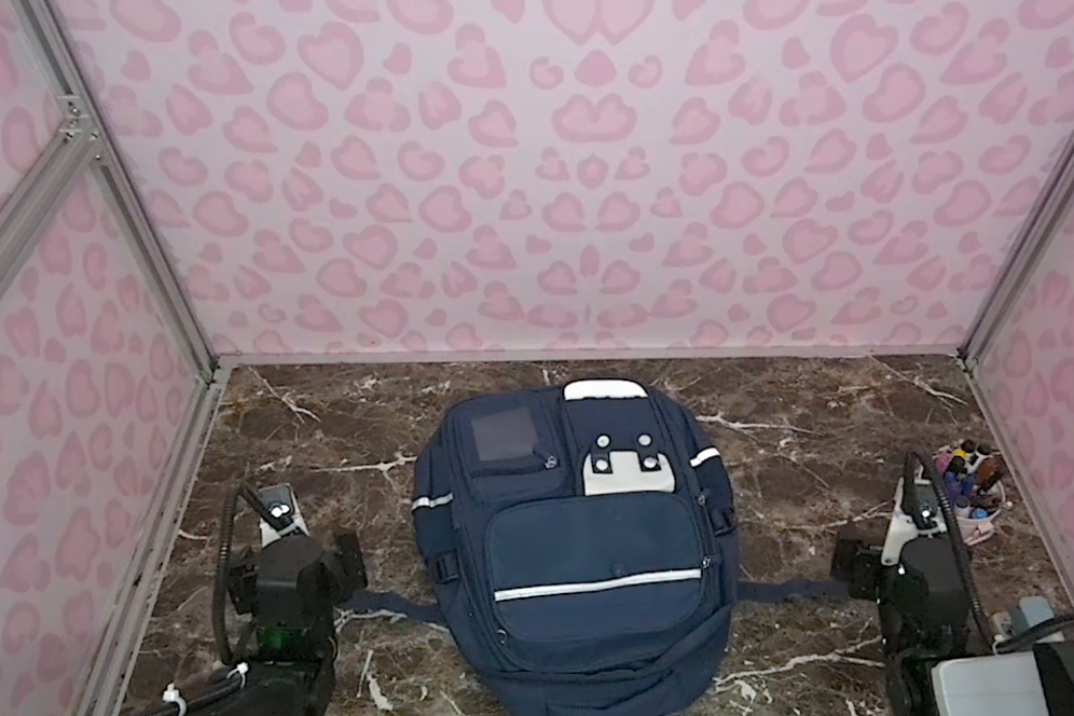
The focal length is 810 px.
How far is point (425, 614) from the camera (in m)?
0.962
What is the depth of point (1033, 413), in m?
1.142
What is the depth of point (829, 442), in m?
1.127
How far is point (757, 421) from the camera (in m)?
1.150
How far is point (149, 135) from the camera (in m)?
0.989
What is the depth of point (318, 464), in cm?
110.9
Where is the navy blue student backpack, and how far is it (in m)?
(579, 537), 0.909 m
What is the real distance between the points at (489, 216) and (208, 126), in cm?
35.9
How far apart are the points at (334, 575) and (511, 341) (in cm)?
60.3
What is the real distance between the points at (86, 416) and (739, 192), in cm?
87.7
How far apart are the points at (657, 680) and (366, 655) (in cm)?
33.5
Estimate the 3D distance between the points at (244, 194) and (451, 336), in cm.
35.5
